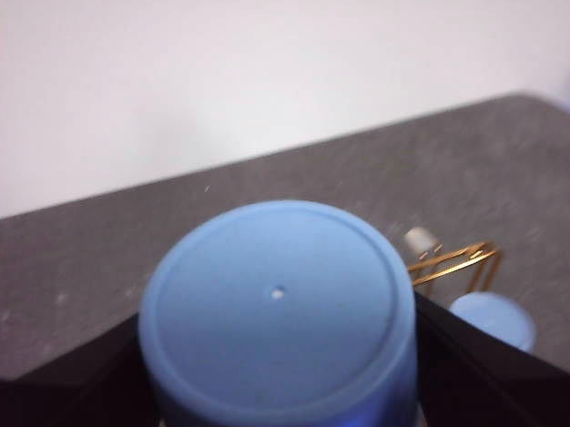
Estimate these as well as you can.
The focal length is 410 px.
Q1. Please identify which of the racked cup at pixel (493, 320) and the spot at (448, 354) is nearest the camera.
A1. the spot at (448, 354)

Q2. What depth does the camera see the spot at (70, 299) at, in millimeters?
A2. 539 millimeters

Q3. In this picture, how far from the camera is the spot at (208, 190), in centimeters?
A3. 70.0 centimeters

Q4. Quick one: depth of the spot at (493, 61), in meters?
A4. 0.812 meters

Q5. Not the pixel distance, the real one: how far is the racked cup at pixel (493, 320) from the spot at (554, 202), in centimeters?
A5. 42.1 centimeters

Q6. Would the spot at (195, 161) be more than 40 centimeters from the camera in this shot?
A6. yes

